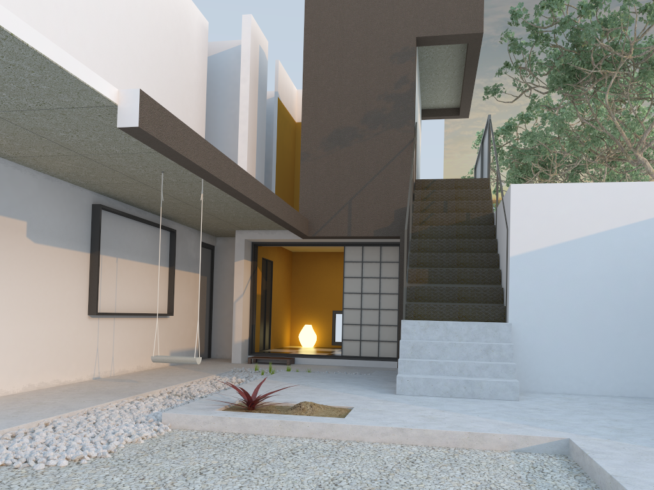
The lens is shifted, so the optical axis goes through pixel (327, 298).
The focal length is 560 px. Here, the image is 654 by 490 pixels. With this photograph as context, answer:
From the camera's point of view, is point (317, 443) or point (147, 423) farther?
point (147, 423)

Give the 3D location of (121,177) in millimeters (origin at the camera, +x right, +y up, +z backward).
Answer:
(-2109, 1242, -5773)

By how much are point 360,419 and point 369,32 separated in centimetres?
674

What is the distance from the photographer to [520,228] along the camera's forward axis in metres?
6.11

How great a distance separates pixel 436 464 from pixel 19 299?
4250 millimetres

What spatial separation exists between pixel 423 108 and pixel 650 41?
4714 mm

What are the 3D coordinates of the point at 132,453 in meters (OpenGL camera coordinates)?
(-1.19, -0.95, -3.45)

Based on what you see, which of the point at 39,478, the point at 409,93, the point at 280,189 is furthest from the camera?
the point at 280,189

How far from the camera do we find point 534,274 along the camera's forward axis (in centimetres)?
606

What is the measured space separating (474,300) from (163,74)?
5.44 metres

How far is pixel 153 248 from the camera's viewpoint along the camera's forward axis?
26.0ft

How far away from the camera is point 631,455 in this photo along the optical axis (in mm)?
3243

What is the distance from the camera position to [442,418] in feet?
14.1

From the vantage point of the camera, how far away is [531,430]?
3.92 metres

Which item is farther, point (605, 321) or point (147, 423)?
point (605, 321)

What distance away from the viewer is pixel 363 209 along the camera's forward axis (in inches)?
338

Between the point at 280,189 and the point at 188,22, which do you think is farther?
the point at 280,189

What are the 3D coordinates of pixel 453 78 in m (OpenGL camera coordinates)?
(2.32, 4.05, -10.36)

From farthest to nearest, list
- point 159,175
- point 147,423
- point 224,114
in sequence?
1. point 224,114
2. point 159,175
3. point 147,423

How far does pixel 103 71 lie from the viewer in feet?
21.9

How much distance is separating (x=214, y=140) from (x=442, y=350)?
6.47 m

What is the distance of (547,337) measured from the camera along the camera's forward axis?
6.02 metres

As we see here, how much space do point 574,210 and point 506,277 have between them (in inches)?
38.6
